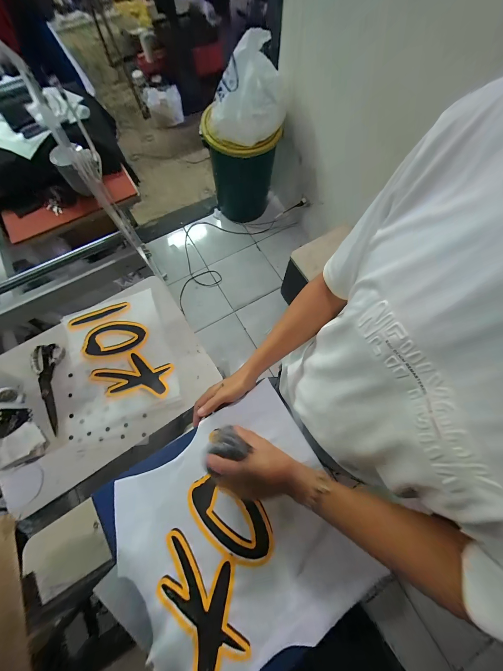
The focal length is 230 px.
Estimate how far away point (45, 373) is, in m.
0.580
